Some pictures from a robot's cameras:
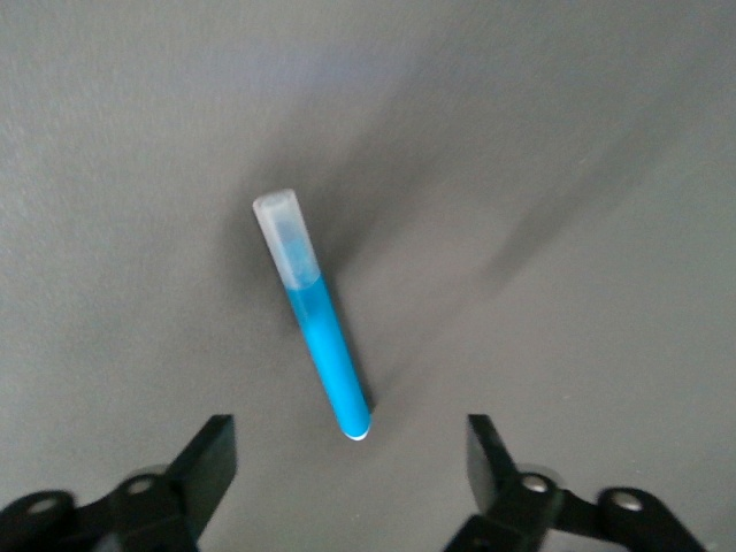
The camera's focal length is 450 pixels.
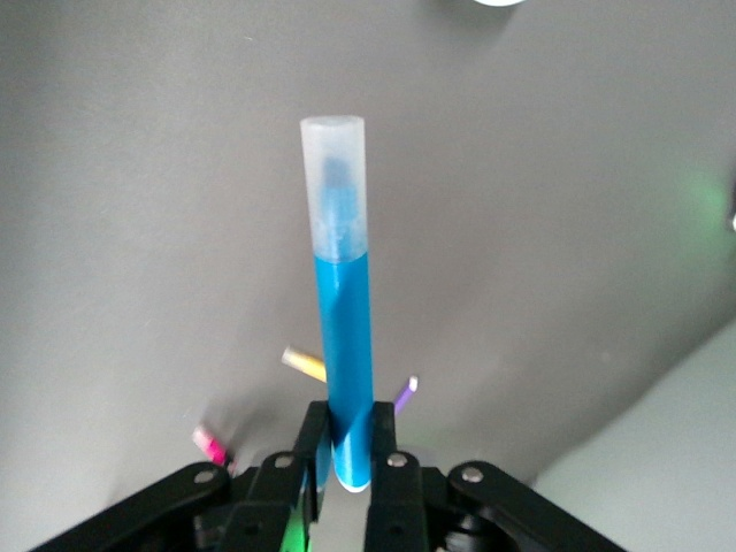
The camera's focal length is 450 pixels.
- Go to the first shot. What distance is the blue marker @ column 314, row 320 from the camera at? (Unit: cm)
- approx. 19 centimetres
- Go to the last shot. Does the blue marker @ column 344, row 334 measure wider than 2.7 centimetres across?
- no
